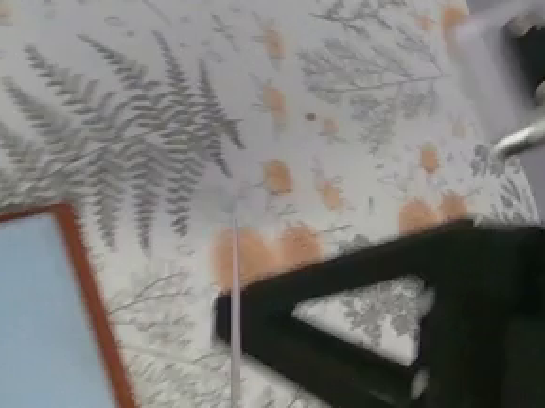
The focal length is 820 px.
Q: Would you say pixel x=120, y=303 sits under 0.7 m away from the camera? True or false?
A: true
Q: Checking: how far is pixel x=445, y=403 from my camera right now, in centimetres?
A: Estimated at 20.3 cm.
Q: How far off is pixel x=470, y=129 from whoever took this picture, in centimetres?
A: Depth: 56.5 cm.
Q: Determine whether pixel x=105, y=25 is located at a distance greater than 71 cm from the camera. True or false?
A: false
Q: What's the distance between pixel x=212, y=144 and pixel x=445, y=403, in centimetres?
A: Best guess: 22.2 cm.
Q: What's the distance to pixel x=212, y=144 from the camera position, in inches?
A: Roughly 15.6 in.
